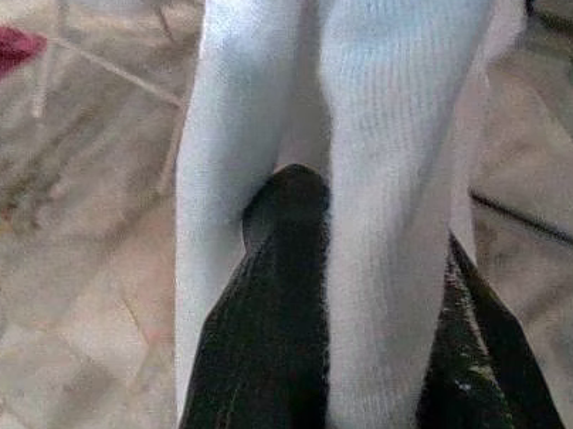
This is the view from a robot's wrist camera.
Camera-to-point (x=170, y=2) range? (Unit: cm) 91 cm
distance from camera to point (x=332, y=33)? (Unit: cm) 6 cm
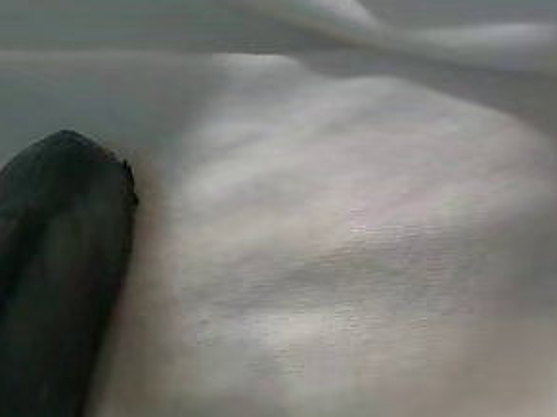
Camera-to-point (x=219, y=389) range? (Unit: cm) 10 cm
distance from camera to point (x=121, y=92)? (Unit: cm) 11 cm
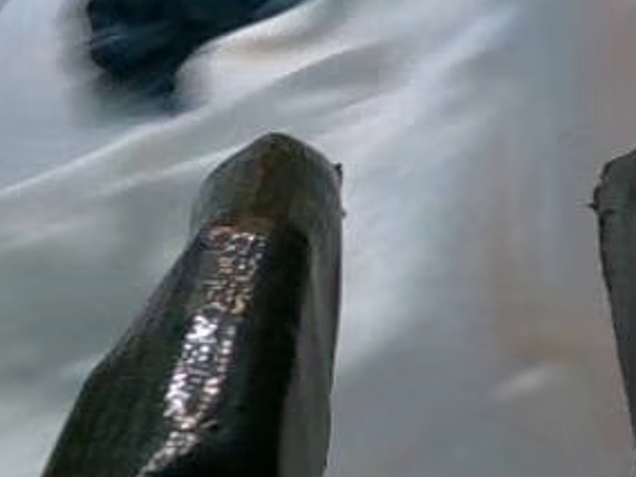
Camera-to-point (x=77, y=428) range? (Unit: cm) 6 cm
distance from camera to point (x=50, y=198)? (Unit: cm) 28 cm
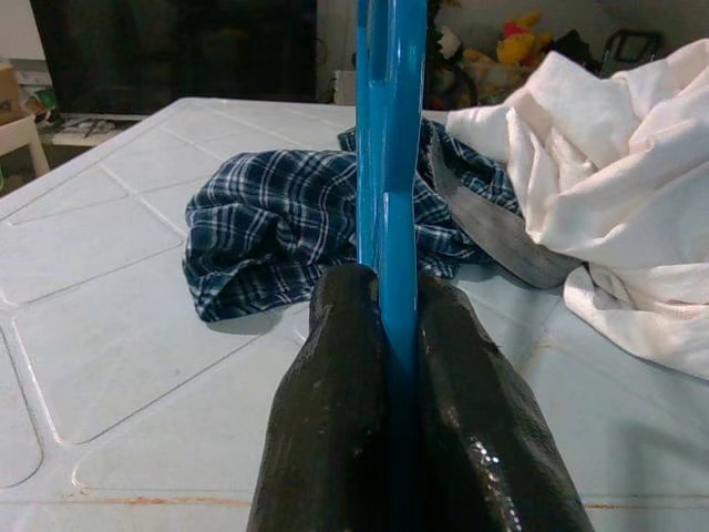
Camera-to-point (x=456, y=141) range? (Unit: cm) 32 cm
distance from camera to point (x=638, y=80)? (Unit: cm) 26 cm
